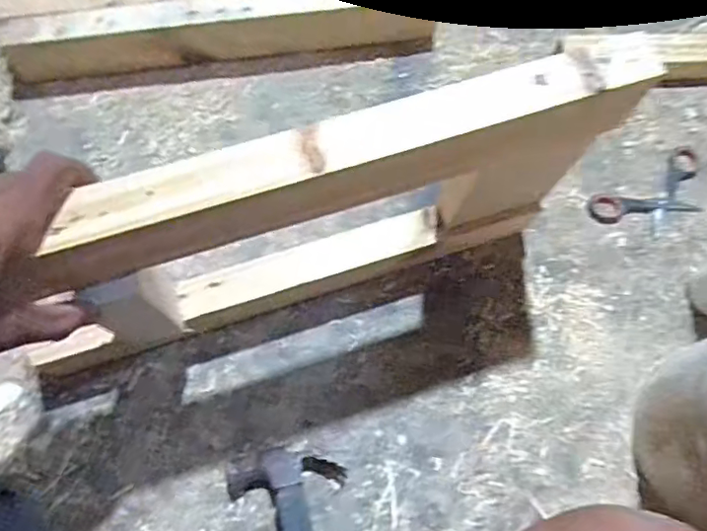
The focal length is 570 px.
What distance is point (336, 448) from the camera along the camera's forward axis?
0.512 meters

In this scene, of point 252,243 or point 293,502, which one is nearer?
point 293,502

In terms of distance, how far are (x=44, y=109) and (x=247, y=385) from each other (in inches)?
15.37

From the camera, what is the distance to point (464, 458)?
522mm

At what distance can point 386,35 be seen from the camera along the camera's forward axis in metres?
0.692

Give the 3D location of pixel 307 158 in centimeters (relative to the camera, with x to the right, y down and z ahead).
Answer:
(-2.7, -6.2, 32.9)

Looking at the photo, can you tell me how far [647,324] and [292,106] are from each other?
438mm

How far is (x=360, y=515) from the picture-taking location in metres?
0.502

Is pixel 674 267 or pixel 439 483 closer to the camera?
pixel 439 483

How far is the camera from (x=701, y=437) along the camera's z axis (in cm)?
43.8

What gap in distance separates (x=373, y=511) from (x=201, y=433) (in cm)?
16.9

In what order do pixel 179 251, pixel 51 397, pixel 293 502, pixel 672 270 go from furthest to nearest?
pixel 672 270, pixel 51 397, pixel 293 502, pixel 179 251

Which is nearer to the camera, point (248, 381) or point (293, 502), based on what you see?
point (293, 502)

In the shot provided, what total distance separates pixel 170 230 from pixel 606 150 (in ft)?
1.653

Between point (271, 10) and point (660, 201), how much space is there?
1.523 ft

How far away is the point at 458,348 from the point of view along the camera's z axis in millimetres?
559

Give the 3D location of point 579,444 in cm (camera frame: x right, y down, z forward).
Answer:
(20.5, 16.3, 53.2)

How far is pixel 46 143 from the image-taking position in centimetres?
61.5

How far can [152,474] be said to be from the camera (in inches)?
19.81

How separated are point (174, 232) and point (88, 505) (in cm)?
29.8

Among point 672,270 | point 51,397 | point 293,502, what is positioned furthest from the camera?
point 672,270

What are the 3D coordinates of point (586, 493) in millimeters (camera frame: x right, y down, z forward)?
(204, 201, 515)

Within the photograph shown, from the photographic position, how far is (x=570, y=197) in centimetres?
62.0
